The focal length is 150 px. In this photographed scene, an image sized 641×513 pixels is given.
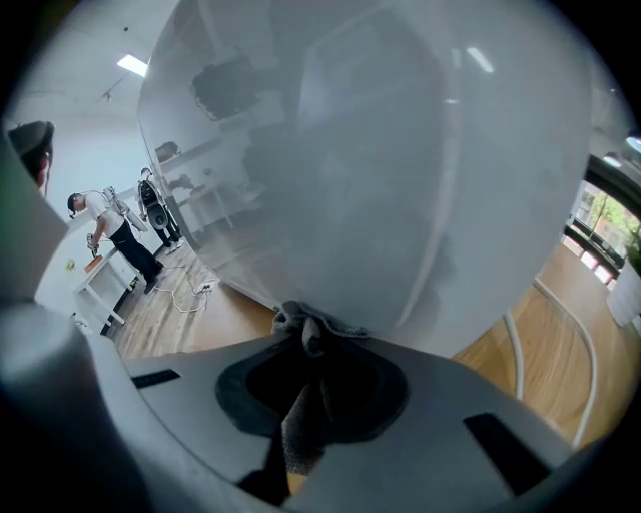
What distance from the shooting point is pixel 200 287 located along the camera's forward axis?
4.731 ft

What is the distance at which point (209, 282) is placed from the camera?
4.864 ft
